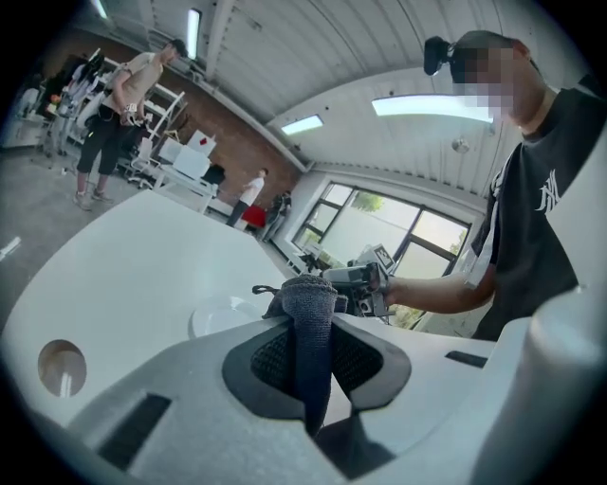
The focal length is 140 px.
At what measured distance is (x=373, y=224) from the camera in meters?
2.81

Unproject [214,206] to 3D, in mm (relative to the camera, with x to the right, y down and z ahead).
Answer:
(-2449, -922, 3298)

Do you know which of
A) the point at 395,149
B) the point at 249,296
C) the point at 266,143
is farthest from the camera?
the point at 266,143

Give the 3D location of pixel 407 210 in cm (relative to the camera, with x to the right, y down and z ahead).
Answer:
(189.4, -61.0, 243.0)

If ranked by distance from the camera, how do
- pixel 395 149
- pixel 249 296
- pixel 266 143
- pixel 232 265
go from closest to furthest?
pixel 249 296 → pixel 232 265 → pixel 395 149 → pixel 266 143

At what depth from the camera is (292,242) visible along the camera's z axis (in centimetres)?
409.4

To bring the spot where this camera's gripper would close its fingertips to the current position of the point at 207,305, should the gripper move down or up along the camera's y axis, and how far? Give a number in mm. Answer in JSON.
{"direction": "down", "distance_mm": 59}

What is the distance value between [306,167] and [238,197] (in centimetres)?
221.8

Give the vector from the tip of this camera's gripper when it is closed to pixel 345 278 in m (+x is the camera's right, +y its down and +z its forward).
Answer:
(0.055, 0.008, 0.129)

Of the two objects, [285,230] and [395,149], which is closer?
[395,149]

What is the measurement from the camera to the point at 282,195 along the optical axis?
3.97 meters

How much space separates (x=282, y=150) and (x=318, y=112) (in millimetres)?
1744

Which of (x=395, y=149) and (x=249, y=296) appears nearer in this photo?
(x=249, y=296)

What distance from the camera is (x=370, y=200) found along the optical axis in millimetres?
2994

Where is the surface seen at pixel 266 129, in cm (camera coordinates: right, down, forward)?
(-108.1, -291.6, 306.2)

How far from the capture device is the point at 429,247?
2034 millimetres

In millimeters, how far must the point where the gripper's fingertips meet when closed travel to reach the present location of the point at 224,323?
196

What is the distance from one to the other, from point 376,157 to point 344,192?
127.4cm

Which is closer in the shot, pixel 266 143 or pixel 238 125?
pixel 238 125

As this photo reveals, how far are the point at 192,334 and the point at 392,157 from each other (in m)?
3.02

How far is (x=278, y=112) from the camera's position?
245.6cm

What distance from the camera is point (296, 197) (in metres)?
4.26

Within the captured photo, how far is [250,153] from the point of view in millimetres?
3330

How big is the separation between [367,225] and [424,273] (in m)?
1.42

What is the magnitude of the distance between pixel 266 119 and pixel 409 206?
385.2cm

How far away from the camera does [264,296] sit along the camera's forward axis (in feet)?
1.18

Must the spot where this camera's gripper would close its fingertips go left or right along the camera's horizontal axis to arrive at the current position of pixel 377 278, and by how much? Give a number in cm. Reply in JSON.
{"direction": "right", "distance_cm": 12.7}
